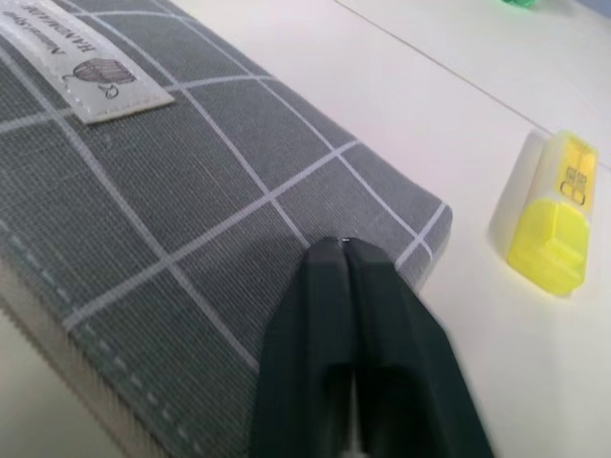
Q1. Point [150, 255] is how far from the camera?
A1. 3.1 in

Q2. I'm trying to tell which is farther from the camera, point [345, 219] or point [475, 84].
A2. Point [475, 84]

Q3. Not the pixel distance, the real one: how far is point [554, 361] from point [535, 285]?
A3. 1.2 in

Q4. Which is the closer of the two, point [279, 207] or point [554, 361]?
A4. Point [279, 207]

Q5. How far is point [488, 254] to point [150, 255]?
A5. 5.0 in

